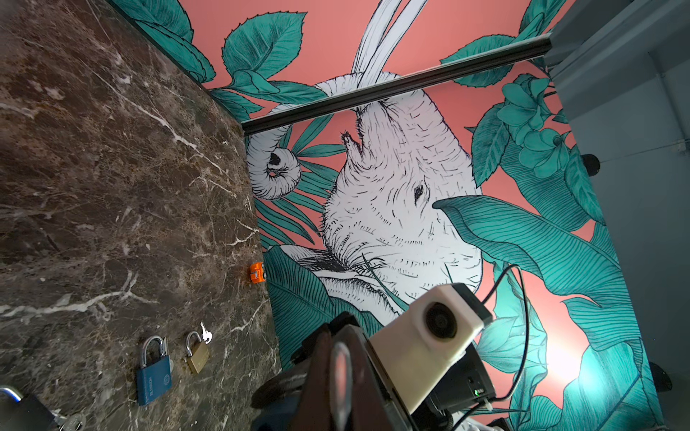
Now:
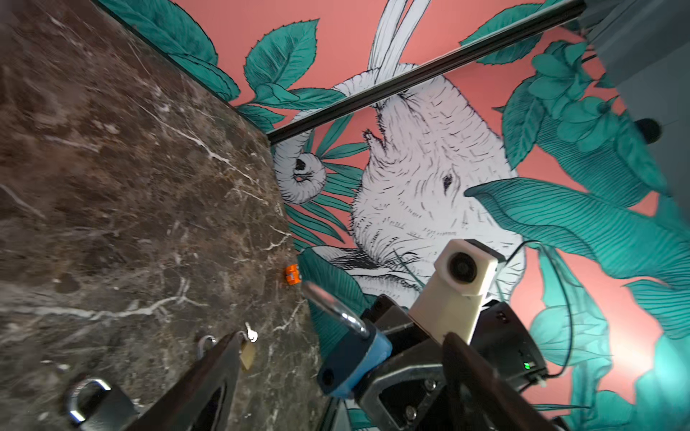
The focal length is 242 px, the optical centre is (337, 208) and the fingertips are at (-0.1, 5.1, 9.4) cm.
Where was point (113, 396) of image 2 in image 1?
[25, 408]
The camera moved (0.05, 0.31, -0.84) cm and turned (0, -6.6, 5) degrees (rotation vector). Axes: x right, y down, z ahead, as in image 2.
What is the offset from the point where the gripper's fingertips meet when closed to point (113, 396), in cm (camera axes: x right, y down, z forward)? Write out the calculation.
Same point in image 1: (25, 408)
Lens distortion: small, but non-square pixels can throw off triangulation
Depth ≈ 20.9 cm
Right of the camera ≈ -19.4 cm
Down from the camera ≈ 15.3 cm
From the fingertips = (right, down, depth) - fingertips = (-19.4, 15.3, 20.9) - (-0.1, 5.1, 9.4) = (-19.3, 10.2, 11.5) cm
Between the fingers? no
